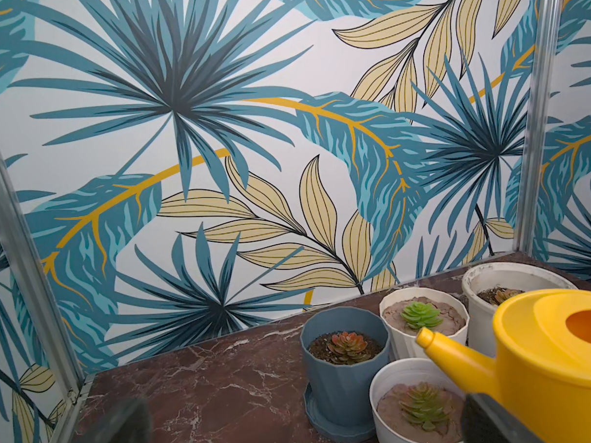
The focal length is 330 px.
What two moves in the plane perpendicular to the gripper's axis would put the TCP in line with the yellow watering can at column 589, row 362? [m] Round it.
0.17 right, 0.07 down
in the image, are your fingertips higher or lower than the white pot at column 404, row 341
Lower
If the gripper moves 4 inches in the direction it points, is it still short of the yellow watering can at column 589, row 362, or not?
No
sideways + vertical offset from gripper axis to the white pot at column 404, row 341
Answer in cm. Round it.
15 right, 28 down
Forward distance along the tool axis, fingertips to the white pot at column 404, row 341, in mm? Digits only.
298
